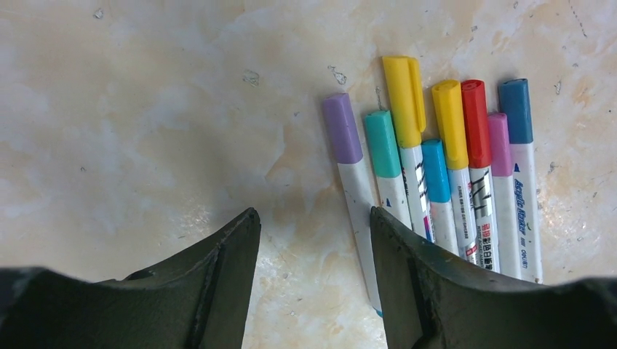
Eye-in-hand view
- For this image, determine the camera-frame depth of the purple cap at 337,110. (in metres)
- 0.140m
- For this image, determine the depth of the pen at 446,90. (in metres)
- 0.140m
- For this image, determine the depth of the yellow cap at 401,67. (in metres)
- 0.134m
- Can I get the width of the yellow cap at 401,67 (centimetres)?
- 1.4cm
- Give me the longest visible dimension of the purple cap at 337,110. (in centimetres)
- 3.3cm
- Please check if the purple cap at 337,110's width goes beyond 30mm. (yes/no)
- No
